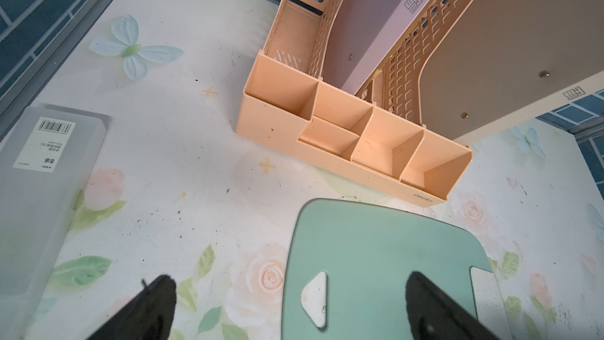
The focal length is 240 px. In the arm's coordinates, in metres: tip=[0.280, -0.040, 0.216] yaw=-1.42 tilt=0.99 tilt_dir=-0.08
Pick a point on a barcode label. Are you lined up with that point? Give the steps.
Barcode label: pixel (49, 125)
Where the gripper would land, going straight down: (228, 276)
Error right in the picture ≈ -0.209 m
Error up in the picture ≈ 0.137 m
Picture right, in the arm's axes = (cos(yaw), sin(yaw)) = (cos(-1.42), sin(-1.42)) = (0.150, -0.989)
Picture up, in the arm's axes = (-sin(yaw), cos(yaw)) = (0.989, 0.150)
Move = error right × picture right + error up × picture up = -0.209 × (0.150, -0.989) + 0.137 × (0.989, 0.150) = (0.104, 0.227) m
Target = tip + move = (0.280, -0.040) + (0.104, 0.227) = (0.384, 0.187) m
Length of the move = √(0.104² + 0.227²) = 0.250 m
Lined up (within 0.02 m)? 0.250 ≥ 0.02, so no
